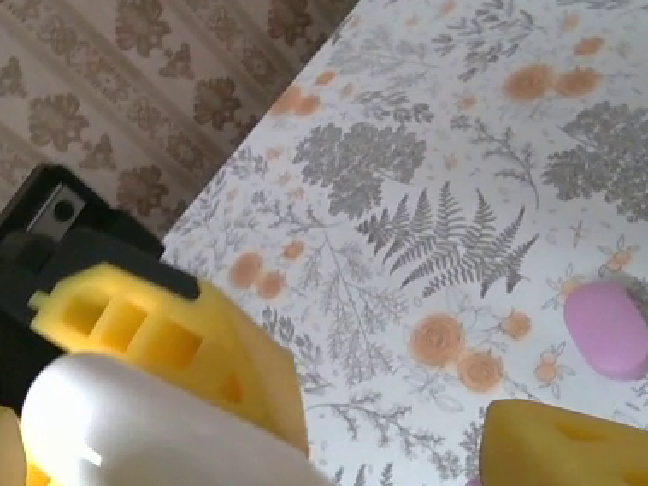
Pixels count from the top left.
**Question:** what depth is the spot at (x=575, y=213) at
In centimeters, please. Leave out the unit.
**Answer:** 49.9

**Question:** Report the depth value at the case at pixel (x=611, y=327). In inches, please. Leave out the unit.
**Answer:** 16.6

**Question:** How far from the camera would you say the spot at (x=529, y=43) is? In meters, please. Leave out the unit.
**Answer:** 0.606

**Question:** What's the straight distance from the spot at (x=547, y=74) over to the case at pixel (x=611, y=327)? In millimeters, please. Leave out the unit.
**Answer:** 247

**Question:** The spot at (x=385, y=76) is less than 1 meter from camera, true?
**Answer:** yes

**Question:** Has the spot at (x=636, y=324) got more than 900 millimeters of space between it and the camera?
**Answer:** no

